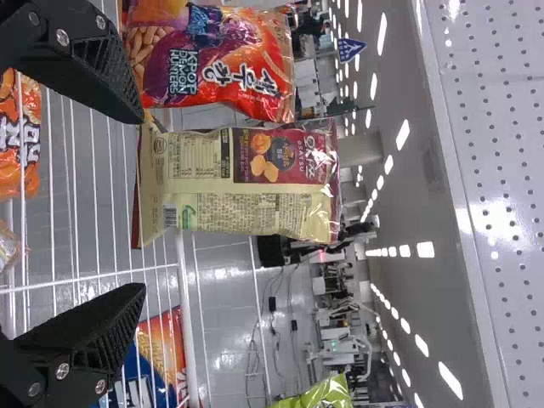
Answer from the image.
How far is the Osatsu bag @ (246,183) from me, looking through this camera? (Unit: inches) 14.3 inches
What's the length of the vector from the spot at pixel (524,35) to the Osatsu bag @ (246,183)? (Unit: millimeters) 366 millimeters
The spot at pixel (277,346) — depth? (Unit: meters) 4.179 meters
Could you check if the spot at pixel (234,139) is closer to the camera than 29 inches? Yes
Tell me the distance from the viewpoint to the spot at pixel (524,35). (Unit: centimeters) 38.6 centimeters
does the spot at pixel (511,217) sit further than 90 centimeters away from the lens No
